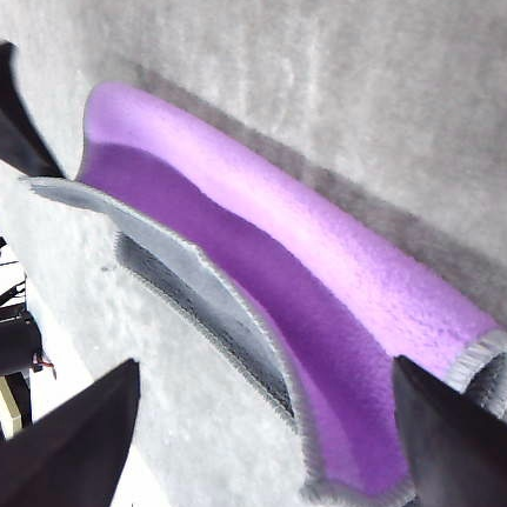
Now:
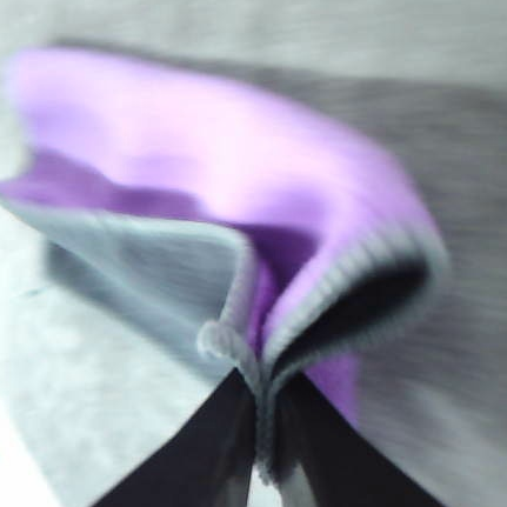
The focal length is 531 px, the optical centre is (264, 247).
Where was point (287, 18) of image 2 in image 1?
[343, 140]
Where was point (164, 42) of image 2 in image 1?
[238, 110]
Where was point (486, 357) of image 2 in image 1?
hidden
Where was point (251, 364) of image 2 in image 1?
moved
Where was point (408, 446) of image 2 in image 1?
hidden
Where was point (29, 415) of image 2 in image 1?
[95, 349]
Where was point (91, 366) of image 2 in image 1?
[156, 329]
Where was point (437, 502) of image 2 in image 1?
on the gripper
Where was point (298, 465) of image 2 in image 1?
on the gripper
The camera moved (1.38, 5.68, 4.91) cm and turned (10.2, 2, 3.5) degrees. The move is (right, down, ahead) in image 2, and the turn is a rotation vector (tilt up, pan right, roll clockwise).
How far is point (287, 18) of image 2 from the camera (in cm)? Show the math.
Same point in image 1: (343, 140)
Lens distortion: small
With the camera's turn undone = (343, 140) rotated by (-10.2, -2, -3.5) degrees = (319, 232)
Parallax in y = 232 − 18 = 214 px
Pixels from centre = 232 − 247 = -15 px
Depth = (focal length × move down − pixels from centre × move ahead) ÷ parallax = (531 × 5.68 − (-15) × 4.91) ÷ 214 = (3016.08 − (-73.65)) ÷ 214 = 3089.73 ÷ 214 = 14.4 cm
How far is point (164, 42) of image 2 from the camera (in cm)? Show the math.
Same point in image 1: (238, 110)
Lens distortion: small
With the camera's turn undone = (238, 110) rotated by (-10.2, -2, -3.5) degrees = (215, 209)
Parallax in y = 209 − 42 = 167 px
Pixels from centre = 209 − 247 = -38 px
Depth = (focal length × move down − pixels from centre × move ahead) ÷ parallax = (531 × 5.68 − (-38) × 4.91) ÷ 167 = (3016.08 − (-186.58)) ÷ 167 = 3202.66 ÷ 167 = 19.2 cm
